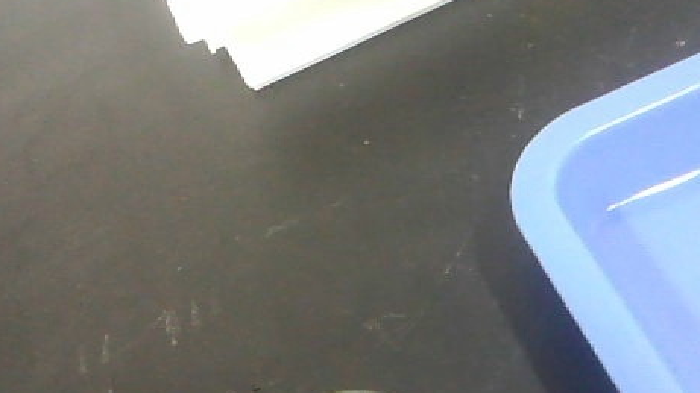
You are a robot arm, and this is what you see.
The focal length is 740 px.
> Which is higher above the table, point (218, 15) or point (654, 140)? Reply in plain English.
It's point (218, 15).
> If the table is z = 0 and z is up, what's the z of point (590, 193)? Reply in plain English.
It's 1.6 cm up.
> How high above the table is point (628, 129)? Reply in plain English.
It's 2.8 cm up.
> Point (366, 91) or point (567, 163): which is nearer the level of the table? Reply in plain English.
It's point (366, 91).
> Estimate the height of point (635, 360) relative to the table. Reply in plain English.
Its height is 2.9 cm.
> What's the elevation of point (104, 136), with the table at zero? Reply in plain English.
Its height is 0.0 cm.
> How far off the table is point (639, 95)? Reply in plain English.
Its height is 3.1 cm.
